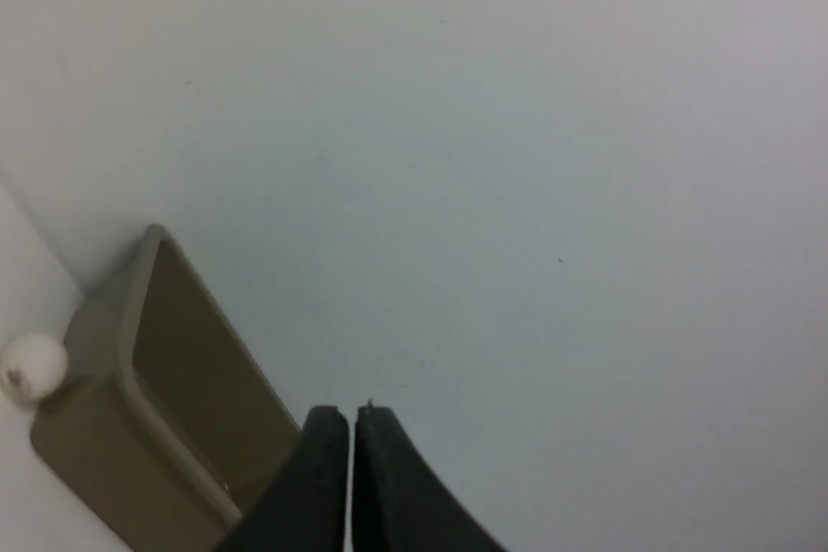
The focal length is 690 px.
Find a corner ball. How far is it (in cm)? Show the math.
Pixel: (31, 367)
Opposite edges: (4, 394), (57, 340)
Size in the image = sqrt((57 - 4)^2 + (394 - 340)^2) = 76 px
Physical size: about 4.6 cm
Distance from the camera = focal length * physical size / size in the image = 690 * 4.6 / 76 = 41.8 cm
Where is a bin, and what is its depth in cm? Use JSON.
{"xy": [124, 360], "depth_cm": 40.8}
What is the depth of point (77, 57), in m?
0.512
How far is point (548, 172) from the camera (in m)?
0.582
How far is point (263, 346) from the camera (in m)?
0.659
